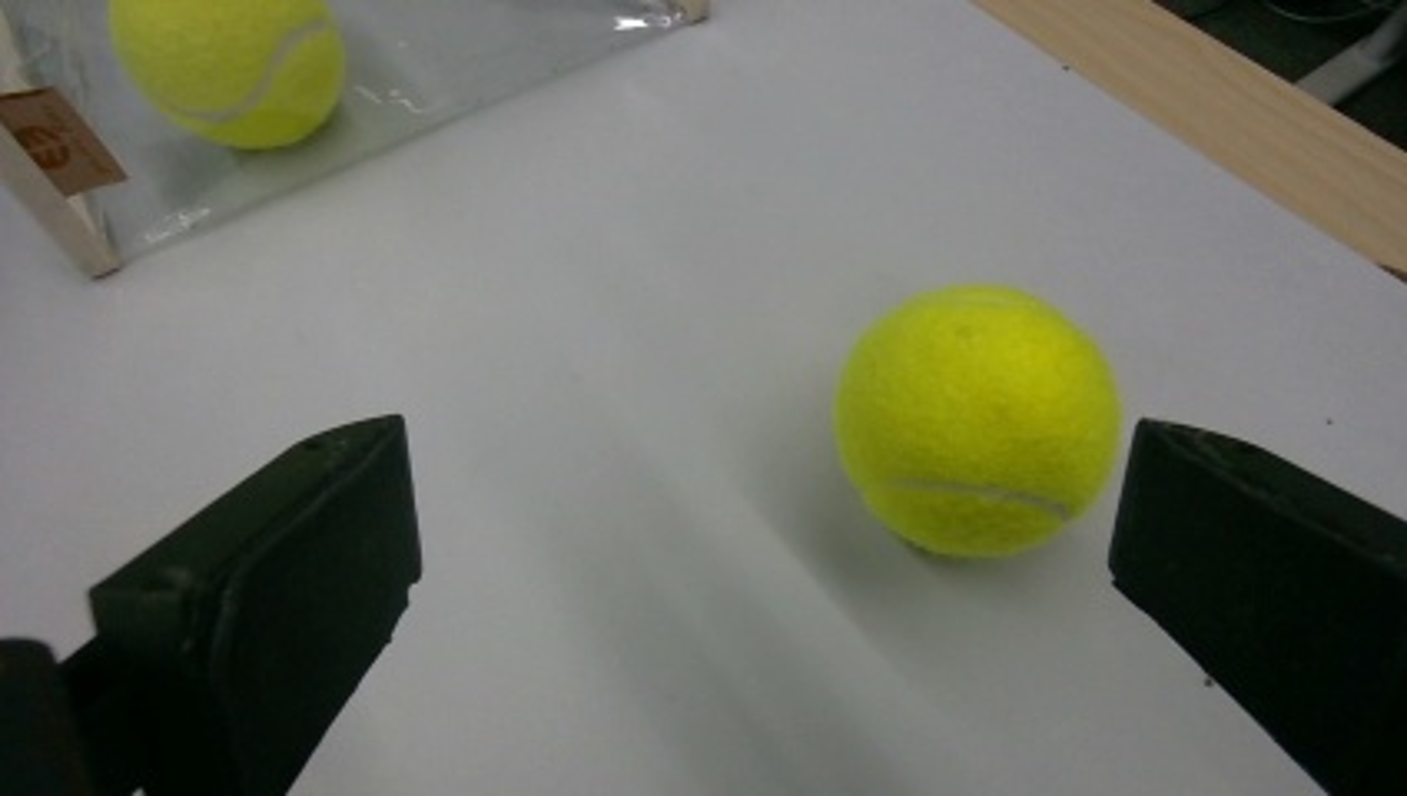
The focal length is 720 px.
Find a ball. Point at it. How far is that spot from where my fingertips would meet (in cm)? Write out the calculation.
Where the fingertips would meet: pixel (758, 452), depth ≈ 11.2 cm
Ball: pixel (977, 419), depth ≈ 14.8 cm
Ahead = object depth - fingertip depth = 14.8 - 11.2 = 3.6 cm
Right of the fingertips ≈ 4.8 cm
Down from the fingertips ≈ -0.4 cm
Straight-line distance = √(ahead² + right² + down²) = √(3.6² + 4.8² + (-0.4)²) = 6.0 cm
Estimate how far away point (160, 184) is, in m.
0.26
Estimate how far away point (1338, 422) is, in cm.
21.5
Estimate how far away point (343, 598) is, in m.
0.07
